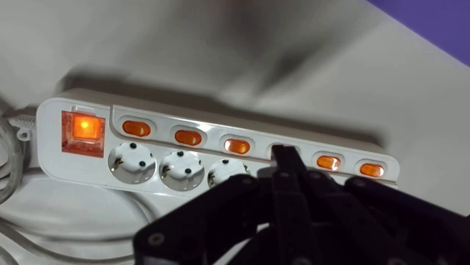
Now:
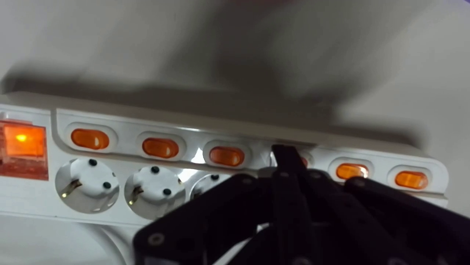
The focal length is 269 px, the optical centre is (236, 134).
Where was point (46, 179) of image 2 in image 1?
[101, 156]
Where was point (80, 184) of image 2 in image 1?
[122, 162]
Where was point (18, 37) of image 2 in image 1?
[79, 46]
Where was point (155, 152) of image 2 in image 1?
[184, 140]
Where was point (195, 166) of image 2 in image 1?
[213, 152]
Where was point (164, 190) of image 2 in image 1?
[186, 170]
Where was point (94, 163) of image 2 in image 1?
[134, 146]
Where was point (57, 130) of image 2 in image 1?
[112, 121]
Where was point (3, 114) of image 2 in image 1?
[74, 107]
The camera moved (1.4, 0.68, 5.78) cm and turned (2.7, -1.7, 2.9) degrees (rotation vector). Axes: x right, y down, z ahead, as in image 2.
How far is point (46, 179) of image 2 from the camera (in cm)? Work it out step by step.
Same point in image 1: (101, 156)
Lens distortion: small
With the camera's turn undone = (101, 156) rotated by (-2.7, 1.7, -2.9) degrees = (112, 175)
Disparity in x = 112 − 46 = 66 px
Pixels from centre = 112 − 236 = -124 px
Depth = (focal length × move right − pixels from centre × move ahead) / disparity = (269 × 1.4 − (-124) × 5.78) / 66 = (376.6 − (-716.72)) / 66 = 1093.32 / 66 = 16.6 cm
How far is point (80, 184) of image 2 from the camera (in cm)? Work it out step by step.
Same point in image 1: (122, 162)
Lens distortion: small
With the camera's turn undone = (122, 162) rotated by (-2.7, 1.7, -2.9) degrees = (132, 180)
Disparity in x = 132 − 80 = 52 px
Pixels from centre = 132 − 236 = -104 px
Depth = (focal length × move right − pixels from centre × move ahead) / disparity = (269 × 1.4 − (-104) × 5.78) / 52 = (376.6 − (-601.12)) / 52 = 977.72 / 52 = 18.8 cm
